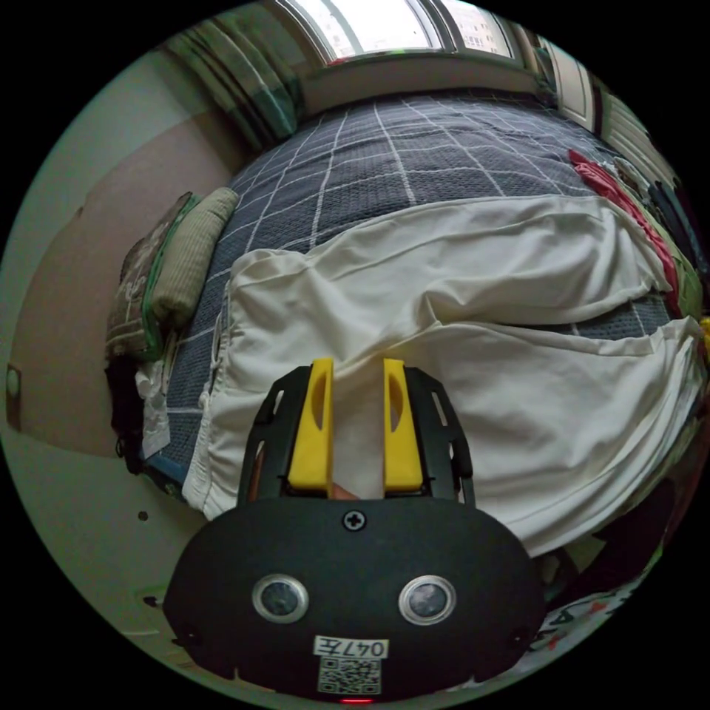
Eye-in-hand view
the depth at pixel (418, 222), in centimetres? Roughly 27.3 cm.
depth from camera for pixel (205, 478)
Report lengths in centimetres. The camera is 22.2 cm from pixel (205, 478).
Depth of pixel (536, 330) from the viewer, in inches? 7.2 in, roughly.
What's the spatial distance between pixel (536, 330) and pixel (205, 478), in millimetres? They're about 469 mm apart.
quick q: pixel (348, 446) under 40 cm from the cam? Yes.
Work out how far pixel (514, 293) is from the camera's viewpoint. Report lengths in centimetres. Looks like 17.2 cm.
